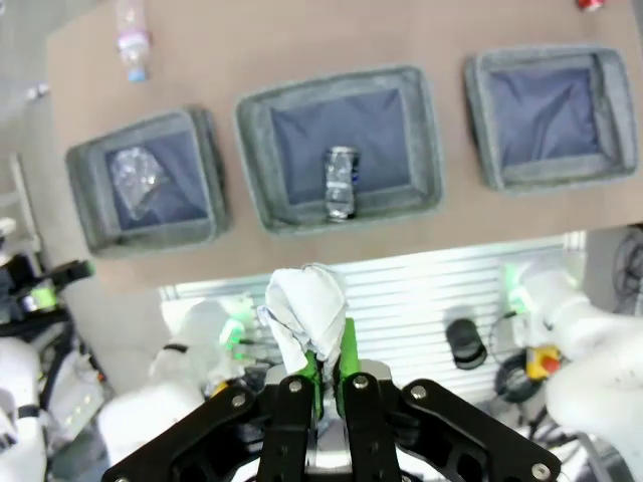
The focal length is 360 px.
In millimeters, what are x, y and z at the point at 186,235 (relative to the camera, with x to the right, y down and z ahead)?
(-245, -27, 650)

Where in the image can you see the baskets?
[291,213]

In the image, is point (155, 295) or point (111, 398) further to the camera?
point (111, 398)

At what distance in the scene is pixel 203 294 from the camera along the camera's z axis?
0.873 metres

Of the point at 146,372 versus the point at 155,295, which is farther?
the point at 146,372

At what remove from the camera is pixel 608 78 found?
418 millimetres

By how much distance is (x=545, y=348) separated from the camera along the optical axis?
2.477ft

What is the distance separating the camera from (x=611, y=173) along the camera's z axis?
0.477 metres

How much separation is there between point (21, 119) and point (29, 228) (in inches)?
25.88

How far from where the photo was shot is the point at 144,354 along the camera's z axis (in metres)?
2.002

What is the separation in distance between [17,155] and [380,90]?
2.212 m

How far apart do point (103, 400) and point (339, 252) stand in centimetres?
238.4

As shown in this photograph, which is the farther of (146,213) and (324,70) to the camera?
(146,213)

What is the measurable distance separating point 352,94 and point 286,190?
0.625 feet

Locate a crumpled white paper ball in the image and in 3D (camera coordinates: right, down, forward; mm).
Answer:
(306,314), at (-5, 23, 130)

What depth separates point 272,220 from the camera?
0.593 metres

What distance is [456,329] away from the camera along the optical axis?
804 millimetres

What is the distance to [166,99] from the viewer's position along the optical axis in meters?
0.578

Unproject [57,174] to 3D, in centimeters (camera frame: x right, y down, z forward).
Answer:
(-143.2, -41.5, 162.7)
